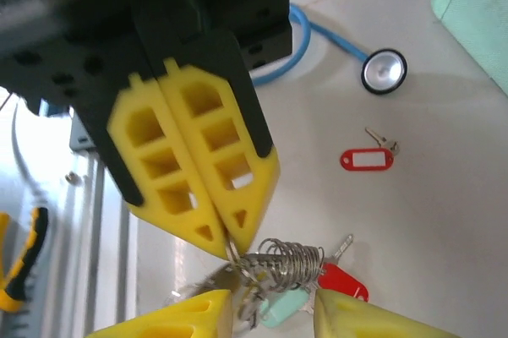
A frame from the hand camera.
> Is the blue-tubed round metal disc at (385, 71) situated within 46 centimetres of the tips of the gripper's fingers, straight-line?
a) Yes
b) No
a)
> Can you tell me which way the gripper should slide sideways to line up with the red tag at (342, 282)?
a) right
b) left
a)
> Along the gripper's pointing axis, does a displacement of 8 centimetres bring the fingertips beyond the plane level with the red tag at (342, 282)?
a) No
b) Yes
a)
